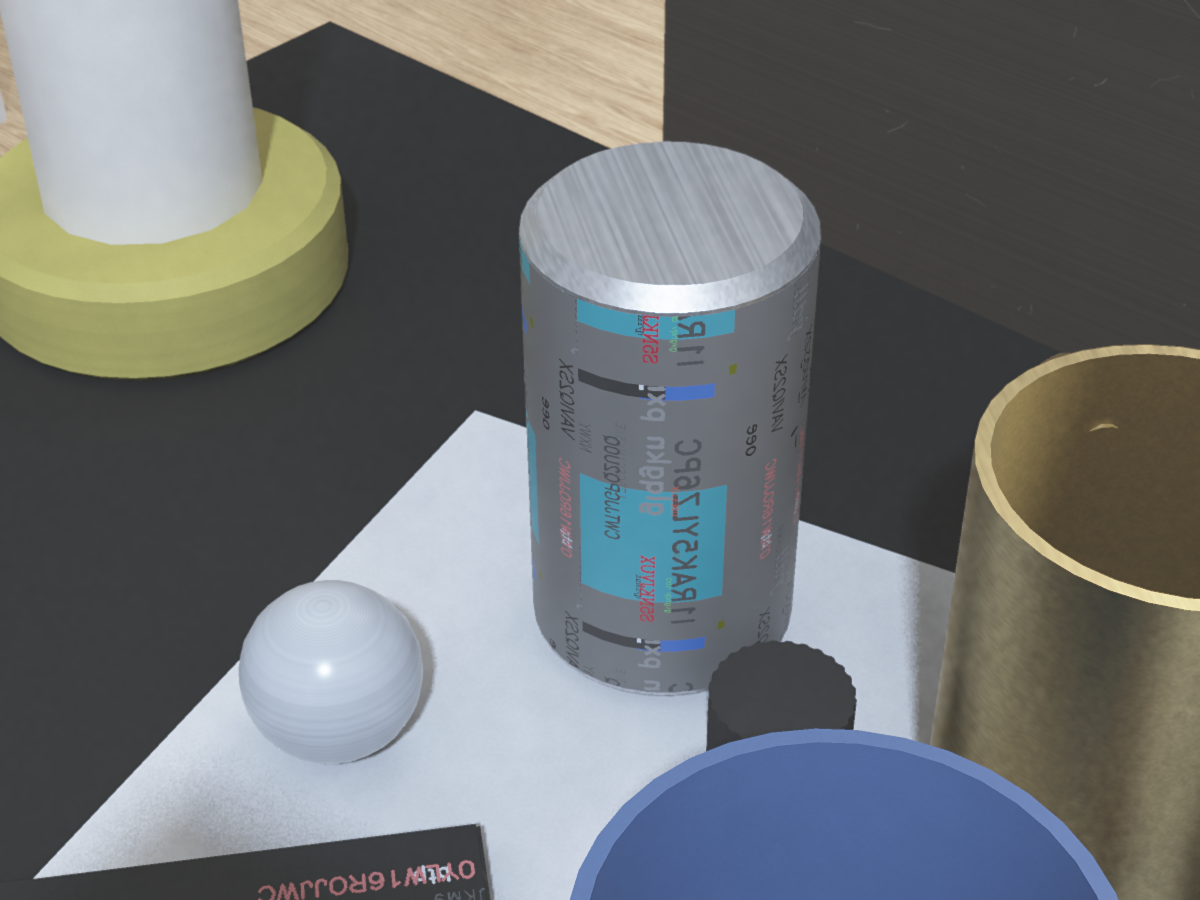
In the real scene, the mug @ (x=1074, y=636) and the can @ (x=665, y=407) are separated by 10.6 cm, point to point.
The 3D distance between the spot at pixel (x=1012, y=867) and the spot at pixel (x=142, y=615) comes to 26.6 cm.
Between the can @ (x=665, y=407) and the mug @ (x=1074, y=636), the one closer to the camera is the mug.
